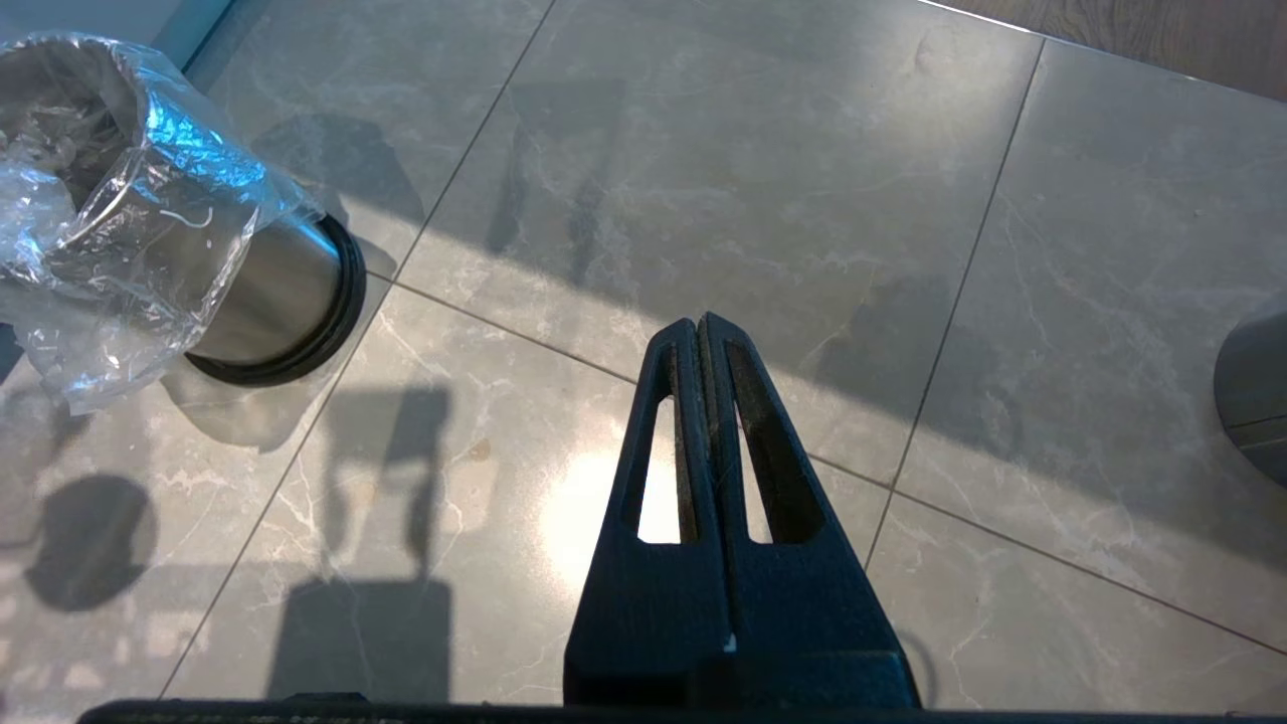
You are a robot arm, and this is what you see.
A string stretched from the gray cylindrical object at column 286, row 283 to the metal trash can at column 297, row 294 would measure 2.3 centimeters.
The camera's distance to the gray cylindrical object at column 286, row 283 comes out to 63.1 centimeters.
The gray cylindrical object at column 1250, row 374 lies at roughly 61.6 centimeters from the camera.
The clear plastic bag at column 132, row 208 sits 46.2 centimeters from the camera.
